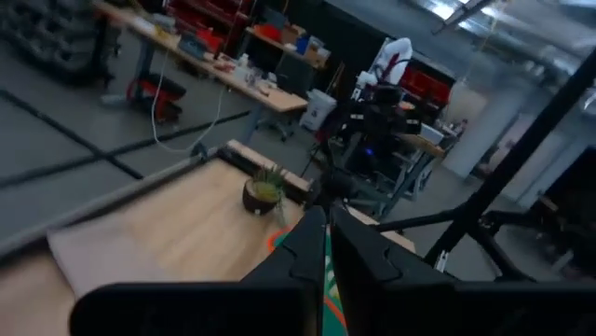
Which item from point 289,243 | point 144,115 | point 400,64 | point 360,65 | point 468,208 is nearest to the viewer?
point 289,243

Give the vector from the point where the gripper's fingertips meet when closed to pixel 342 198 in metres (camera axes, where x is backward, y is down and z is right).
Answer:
(-0.806, 0.064, 0.117)

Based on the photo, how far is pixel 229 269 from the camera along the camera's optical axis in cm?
59.0

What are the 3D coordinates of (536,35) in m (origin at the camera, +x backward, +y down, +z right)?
(-3.785, -1.723, 3.004)

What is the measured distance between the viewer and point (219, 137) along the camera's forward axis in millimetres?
3079

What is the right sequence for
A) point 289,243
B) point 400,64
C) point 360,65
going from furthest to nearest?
point 360,65
point 400,64
point 289,243

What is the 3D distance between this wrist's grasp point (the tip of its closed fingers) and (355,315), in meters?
0.037

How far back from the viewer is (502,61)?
13.682 ft

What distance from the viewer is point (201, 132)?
3039 mm

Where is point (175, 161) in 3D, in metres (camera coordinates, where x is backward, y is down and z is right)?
(-2.435, -0.081, -1.010)

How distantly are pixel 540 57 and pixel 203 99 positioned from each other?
457.1 centimetres

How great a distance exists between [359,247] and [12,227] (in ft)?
6.074

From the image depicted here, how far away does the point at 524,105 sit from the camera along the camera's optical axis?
4.238 meters

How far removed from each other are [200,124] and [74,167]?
4.754 ft

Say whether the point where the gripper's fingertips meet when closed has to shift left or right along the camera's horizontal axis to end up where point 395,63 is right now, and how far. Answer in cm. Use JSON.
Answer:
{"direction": "right", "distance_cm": 71.8}

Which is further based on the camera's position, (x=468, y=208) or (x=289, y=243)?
(x=468, y=208)

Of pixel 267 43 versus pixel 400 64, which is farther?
pixel 267 43

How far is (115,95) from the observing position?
280.9 centimetres

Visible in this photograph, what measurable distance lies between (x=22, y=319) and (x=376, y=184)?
8.768ft

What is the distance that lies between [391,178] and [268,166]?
205.4cm

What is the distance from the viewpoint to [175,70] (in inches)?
160.94

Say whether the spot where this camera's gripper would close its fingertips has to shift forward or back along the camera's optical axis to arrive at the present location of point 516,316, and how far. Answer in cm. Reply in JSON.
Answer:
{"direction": "back", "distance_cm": 7.4}

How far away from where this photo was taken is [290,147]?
142.90 inches

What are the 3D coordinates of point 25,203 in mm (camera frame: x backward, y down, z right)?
(-1488, 160, -1371)

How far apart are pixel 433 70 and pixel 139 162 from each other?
3822mm

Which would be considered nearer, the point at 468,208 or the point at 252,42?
the point at 468,208

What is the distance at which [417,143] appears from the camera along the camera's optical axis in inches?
93.26
